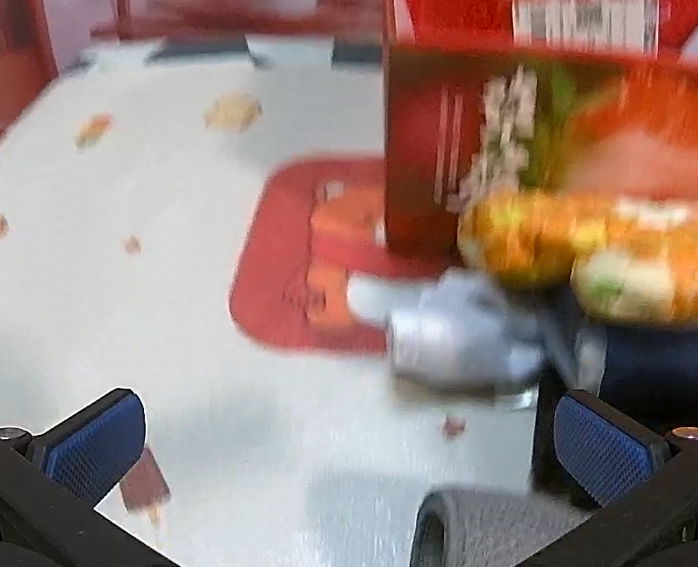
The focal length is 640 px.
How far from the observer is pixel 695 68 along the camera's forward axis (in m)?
0.25

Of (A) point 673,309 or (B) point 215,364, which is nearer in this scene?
(A) point 673,309

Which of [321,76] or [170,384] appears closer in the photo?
[170,384]

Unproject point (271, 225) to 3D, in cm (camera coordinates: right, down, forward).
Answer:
(-4.6, -3.4, 37.2)

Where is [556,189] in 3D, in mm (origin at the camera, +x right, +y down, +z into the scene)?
(104, -46, 308)

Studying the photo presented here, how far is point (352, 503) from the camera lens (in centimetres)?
24.7

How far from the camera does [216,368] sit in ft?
0.97

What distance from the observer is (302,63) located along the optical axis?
533 millimetres

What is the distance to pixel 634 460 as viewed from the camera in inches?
3.89

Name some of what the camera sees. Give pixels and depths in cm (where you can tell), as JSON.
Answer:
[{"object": "open red box", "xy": [615, 130], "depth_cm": 28.1}, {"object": "tabletop", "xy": [36, 284], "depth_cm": 33.9}, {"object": "grey roll", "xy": [487, 531]}]

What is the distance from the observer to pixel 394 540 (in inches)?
9.23

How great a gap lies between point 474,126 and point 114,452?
22.3cm

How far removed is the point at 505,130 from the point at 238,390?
0.17m

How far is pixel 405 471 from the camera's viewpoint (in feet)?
0.84

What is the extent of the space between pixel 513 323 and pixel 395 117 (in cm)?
10.8

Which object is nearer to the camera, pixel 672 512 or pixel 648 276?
pixel 672 512

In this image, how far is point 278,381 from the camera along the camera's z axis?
0.29 meters

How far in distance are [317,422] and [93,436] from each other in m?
0.17
